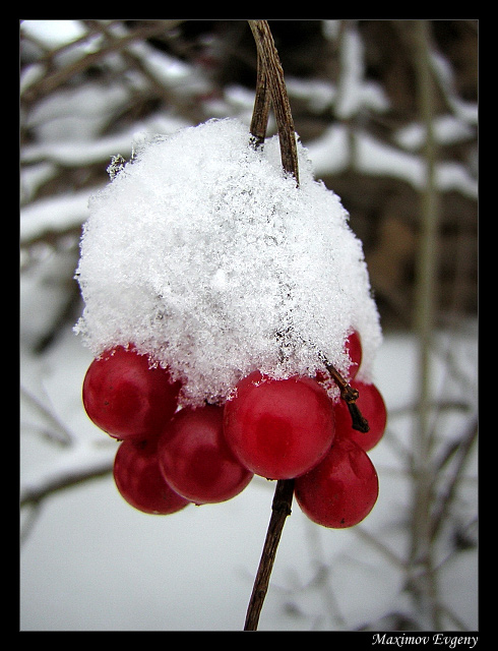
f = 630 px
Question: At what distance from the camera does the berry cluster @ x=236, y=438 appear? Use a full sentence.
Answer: In this image, the depth of the berry cluster @ x=236, y=438 is roughly 2.1 in.

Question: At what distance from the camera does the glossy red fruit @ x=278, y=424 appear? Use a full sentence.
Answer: In this image, the depth of the glossy red fruit @ x=278, y=424 is roughly 2.0 in.

